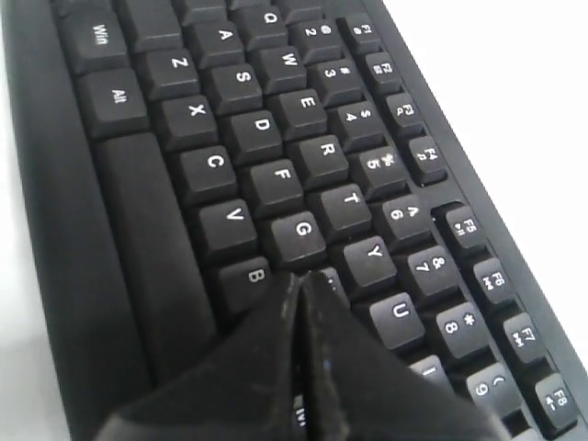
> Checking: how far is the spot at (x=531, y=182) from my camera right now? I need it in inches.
8.1 inches
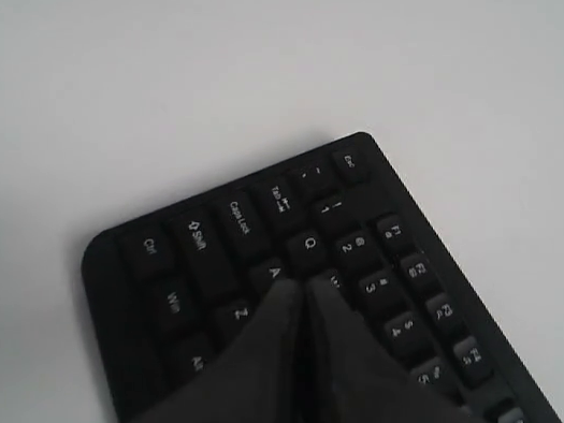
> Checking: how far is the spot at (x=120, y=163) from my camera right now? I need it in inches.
9.6 inches
